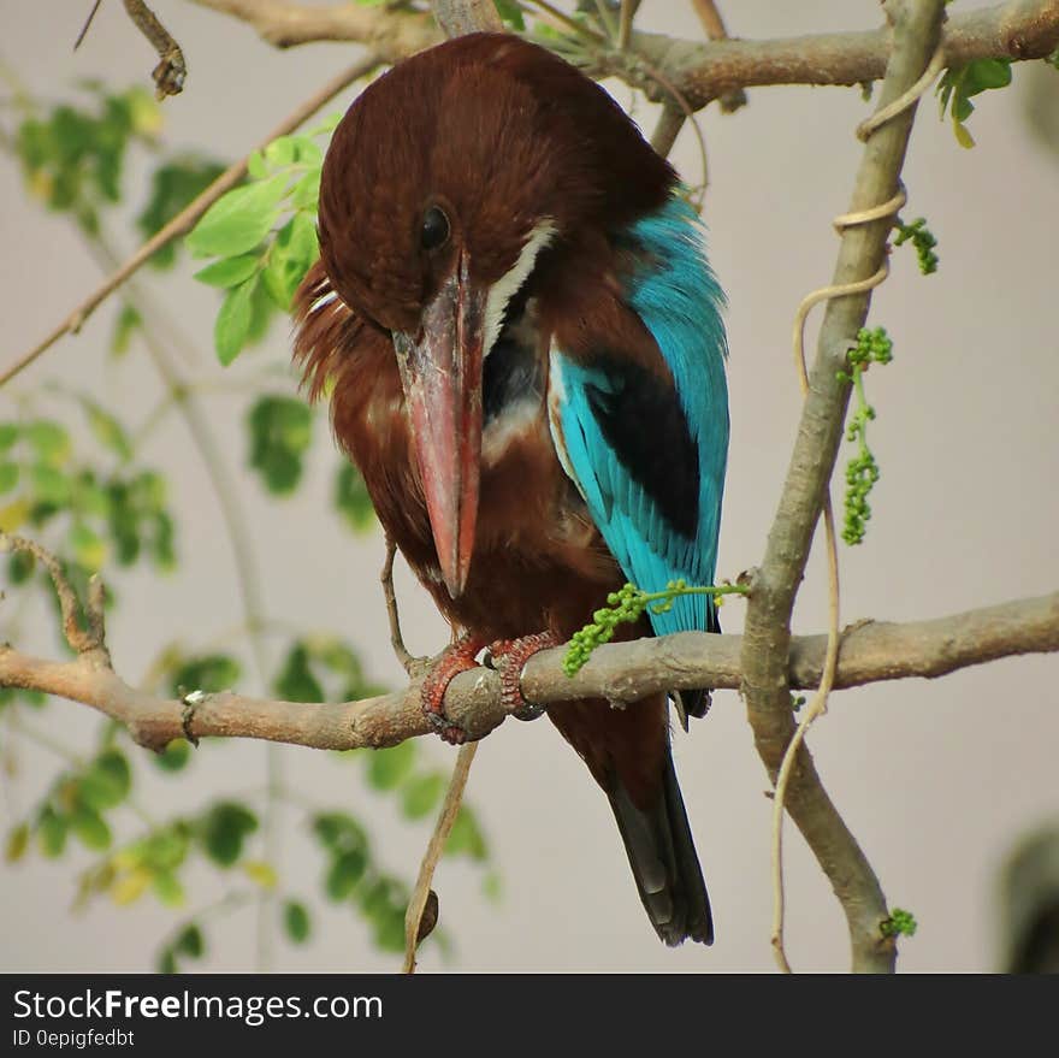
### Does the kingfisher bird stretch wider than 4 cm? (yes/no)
yes

